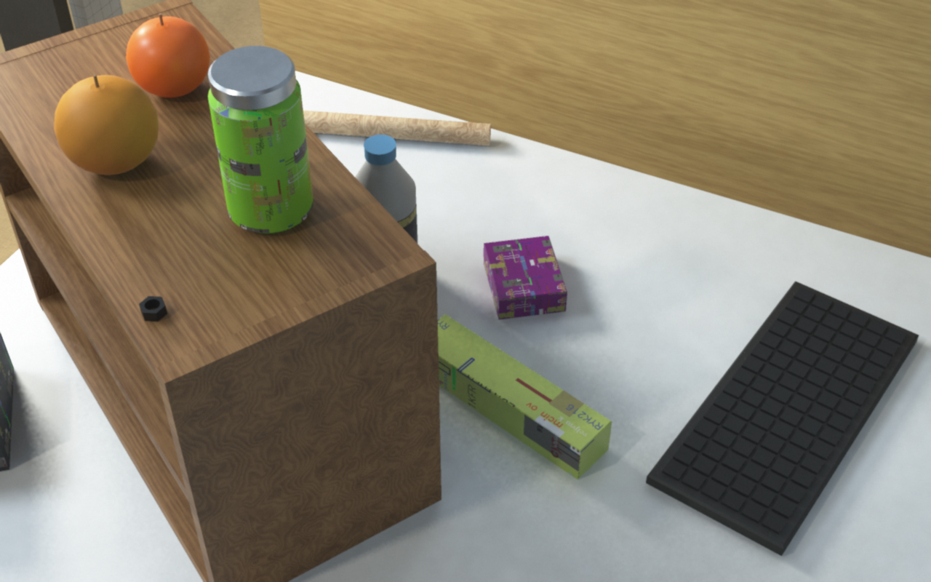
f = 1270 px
how far away is the keyboard at pixel 783,416 from point 321,403
I need it in millimetres.
451
what depth is the keyboard at pixel 783,416 at
I need it in millimetres.
1147
Which is nearer to the camera, would you say: the box at pixel 524,277 or the nut at pixel 150,305?
nut
Which one is closer up, point 739,22 or point 168,553?
point 168,553
